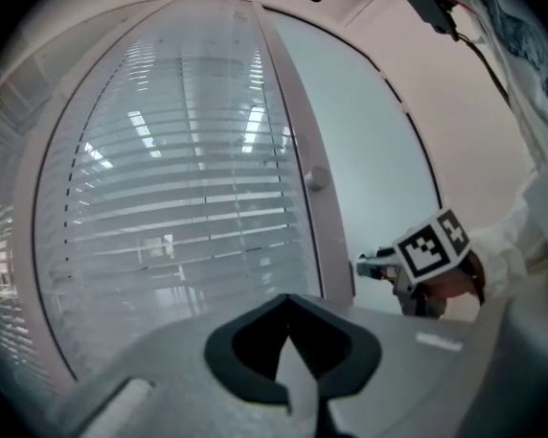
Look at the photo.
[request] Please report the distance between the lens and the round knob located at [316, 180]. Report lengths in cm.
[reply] Approx. 18.1 centimetres.
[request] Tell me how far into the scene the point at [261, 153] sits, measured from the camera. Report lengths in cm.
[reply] Approx. 18.2 centimetres.
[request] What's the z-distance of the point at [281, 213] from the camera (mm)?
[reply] Approx. 177 millimetres.
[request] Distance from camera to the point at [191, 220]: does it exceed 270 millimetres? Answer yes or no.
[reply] No.
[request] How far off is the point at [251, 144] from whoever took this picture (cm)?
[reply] Approx. 18.0 centimetres.
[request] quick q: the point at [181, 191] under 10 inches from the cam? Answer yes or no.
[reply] Yes.
